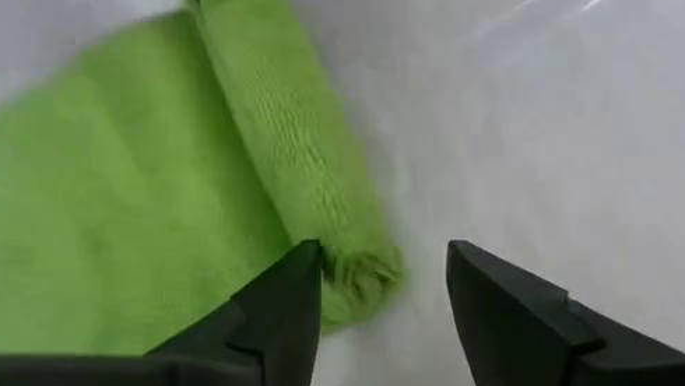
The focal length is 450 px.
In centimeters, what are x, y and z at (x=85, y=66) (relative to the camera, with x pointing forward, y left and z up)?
(19.3, 10.9, 5.4)

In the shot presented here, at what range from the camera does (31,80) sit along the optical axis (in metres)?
0.199

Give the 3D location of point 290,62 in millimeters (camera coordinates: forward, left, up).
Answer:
(146, 17, 42)

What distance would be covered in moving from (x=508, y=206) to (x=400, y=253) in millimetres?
37

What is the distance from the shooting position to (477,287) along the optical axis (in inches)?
3.64

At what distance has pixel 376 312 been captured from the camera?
13.4cm

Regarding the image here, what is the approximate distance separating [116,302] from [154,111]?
7.3 centimetres

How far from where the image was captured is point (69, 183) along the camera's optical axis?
17.5cm

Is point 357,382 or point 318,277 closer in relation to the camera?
point 318,277

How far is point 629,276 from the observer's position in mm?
126

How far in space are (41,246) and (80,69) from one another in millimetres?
77

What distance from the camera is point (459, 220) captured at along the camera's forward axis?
0.464 ft

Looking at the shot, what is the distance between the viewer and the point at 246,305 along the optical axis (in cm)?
7.2

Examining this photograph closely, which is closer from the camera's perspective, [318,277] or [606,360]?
[606,360]

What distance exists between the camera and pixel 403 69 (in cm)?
16.7

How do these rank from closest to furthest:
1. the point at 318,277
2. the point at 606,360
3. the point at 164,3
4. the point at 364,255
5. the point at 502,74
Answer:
the point at 606,360
the point at 318,277
the point at 364,255
the point at 502,74
the point at 164,3

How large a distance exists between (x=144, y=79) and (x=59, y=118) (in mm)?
40
